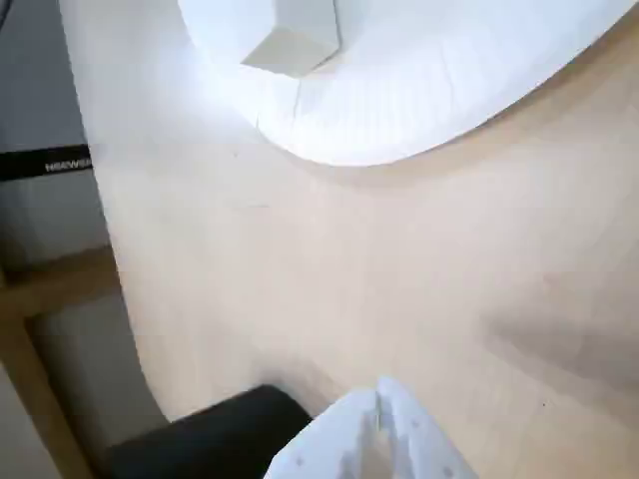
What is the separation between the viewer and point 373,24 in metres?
0.155

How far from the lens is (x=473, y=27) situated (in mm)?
130
